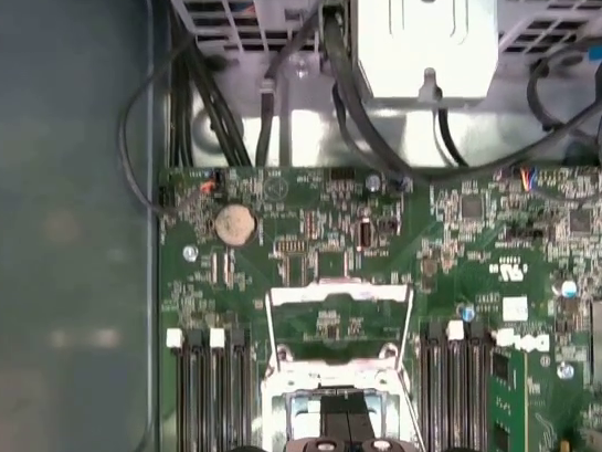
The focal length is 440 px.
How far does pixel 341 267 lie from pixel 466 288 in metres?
0.066

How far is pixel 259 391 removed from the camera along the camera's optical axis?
22.2cm

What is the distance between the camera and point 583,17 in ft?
0.634

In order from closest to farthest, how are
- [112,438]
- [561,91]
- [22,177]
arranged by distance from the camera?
[22,177], [112,438], [561,91]

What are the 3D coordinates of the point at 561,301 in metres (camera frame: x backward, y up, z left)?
(-0.222, -0.039, -0.137)

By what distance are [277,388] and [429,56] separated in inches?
6.57

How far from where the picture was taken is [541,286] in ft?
0.732

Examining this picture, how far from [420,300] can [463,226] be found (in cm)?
4.5

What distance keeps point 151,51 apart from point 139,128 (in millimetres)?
44

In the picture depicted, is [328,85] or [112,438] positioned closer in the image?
[112,438]

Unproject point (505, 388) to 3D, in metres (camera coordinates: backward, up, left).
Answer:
(-0.202, -0.077, -0.097)

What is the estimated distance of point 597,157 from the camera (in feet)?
0.762

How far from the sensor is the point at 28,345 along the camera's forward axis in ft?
0.421

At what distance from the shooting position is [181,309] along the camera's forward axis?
226 mm

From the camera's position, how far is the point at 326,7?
0.558 ft

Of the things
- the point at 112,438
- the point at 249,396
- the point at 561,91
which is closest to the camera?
the point at 112,438

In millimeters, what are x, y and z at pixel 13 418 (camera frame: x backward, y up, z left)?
(-121, -53, 78)

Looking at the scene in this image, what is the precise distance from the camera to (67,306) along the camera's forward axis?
0.149m

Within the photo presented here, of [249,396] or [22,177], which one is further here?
[249,396]

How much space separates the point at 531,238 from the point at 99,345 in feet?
0.681

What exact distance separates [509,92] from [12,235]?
0.242m

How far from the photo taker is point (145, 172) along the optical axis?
217 millimetres

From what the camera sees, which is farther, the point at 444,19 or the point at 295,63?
the point at 295,63
